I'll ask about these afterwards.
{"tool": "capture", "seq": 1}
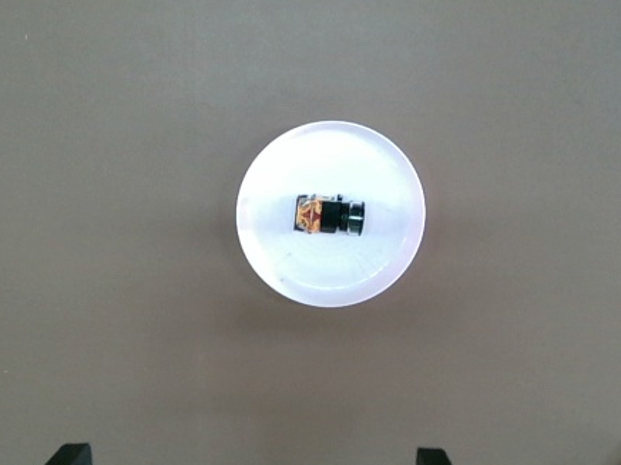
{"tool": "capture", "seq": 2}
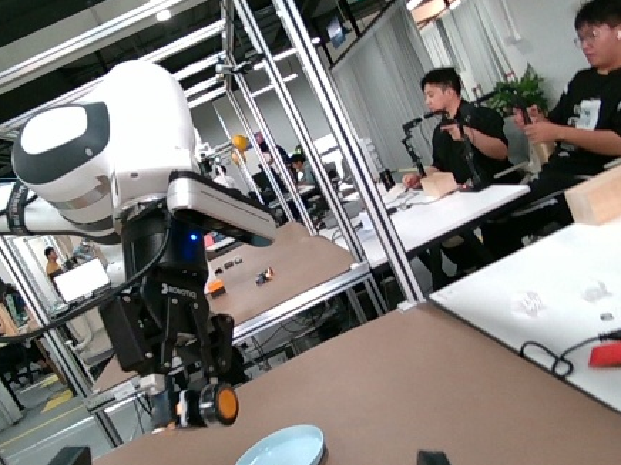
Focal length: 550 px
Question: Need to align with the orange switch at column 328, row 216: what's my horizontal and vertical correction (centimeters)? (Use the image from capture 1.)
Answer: right: 4.6 / up: 5.9

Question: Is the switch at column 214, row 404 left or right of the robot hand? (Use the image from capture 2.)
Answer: left

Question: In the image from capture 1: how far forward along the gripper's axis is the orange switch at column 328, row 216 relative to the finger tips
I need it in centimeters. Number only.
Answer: 37.4

